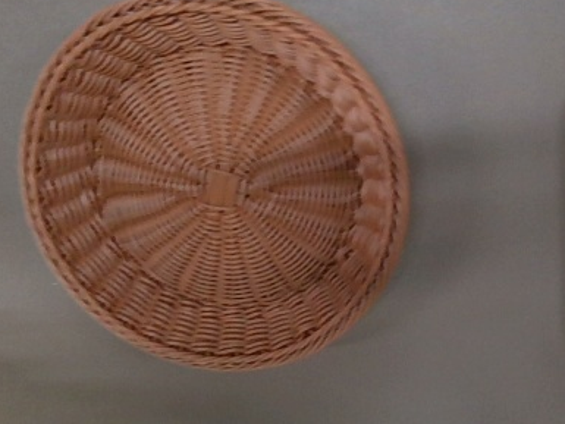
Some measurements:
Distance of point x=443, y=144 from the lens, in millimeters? It's roughly 456 millimeters from the lens.
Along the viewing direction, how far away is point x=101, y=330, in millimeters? 547 millimeters, roughly.
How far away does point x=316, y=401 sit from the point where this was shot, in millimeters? 538 millimeters or so.
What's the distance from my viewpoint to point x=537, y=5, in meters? I'd say 0.419 meters.
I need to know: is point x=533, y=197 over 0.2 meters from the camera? yes
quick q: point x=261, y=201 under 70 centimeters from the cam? yes
